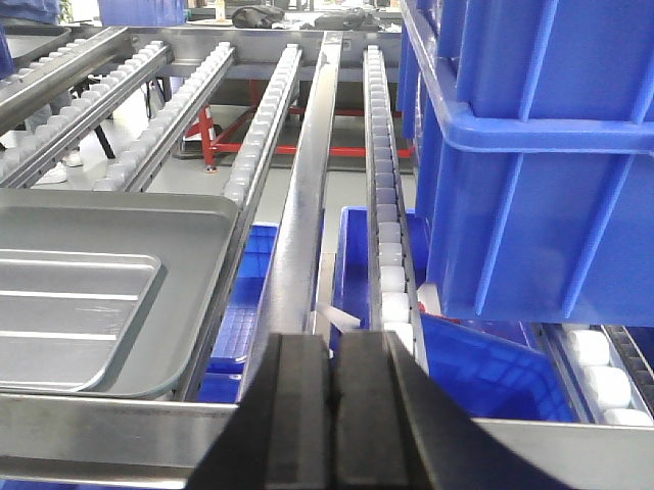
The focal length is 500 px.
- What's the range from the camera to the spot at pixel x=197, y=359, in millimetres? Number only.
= 350
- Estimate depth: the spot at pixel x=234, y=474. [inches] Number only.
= 2.7
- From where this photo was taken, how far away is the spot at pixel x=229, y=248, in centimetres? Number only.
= 47.1
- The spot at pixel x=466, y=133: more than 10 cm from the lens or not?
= yes
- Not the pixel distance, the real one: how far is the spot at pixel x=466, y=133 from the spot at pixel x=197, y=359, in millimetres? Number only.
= 232
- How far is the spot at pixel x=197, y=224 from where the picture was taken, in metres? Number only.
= 0.506
